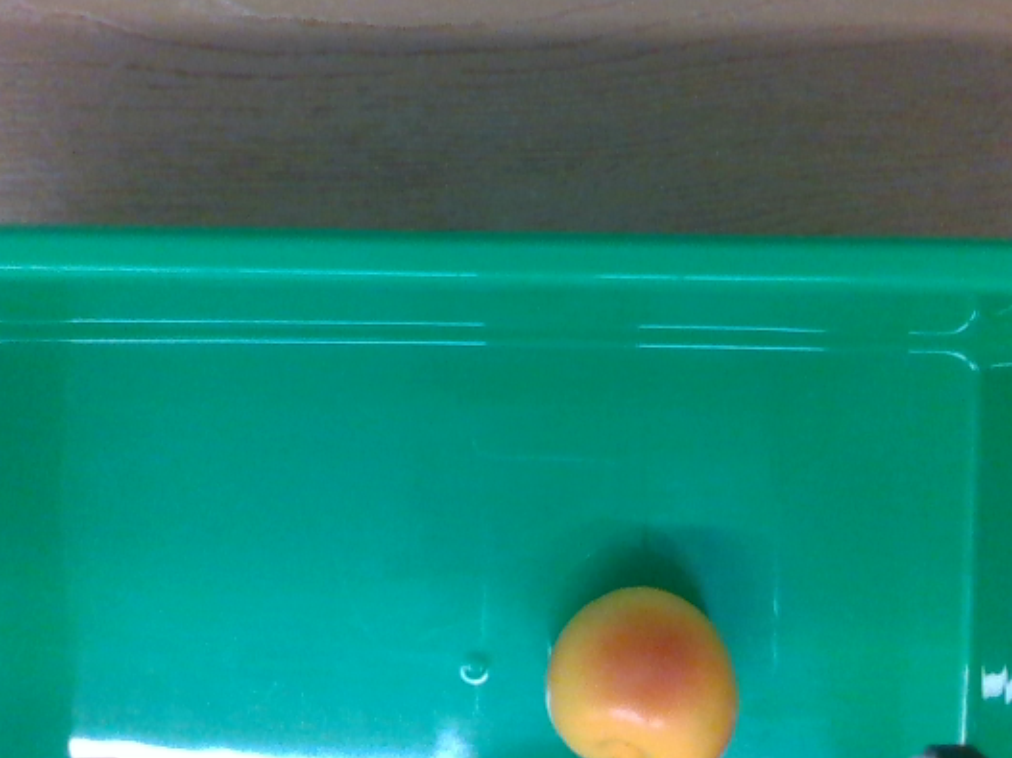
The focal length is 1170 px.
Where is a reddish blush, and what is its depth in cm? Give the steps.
Location: (642, 682)
Edge pixels: (604, 639), (691, 682)
Size in pixels = √((691 − 604)² + (682 − 639)²) = 97 px
True size ≈ 3.0 cm
Distance = focal length × true size ÷ size in pixels = 1170 × 3.0 ÷ 97 = 36.2 cm
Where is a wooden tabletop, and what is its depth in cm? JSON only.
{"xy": [525, 35], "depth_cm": 40.3}
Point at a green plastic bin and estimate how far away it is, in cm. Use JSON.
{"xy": [294, 515], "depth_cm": 41.3}
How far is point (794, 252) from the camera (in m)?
0.276
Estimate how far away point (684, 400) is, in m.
0.409
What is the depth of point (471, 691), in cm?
41.7
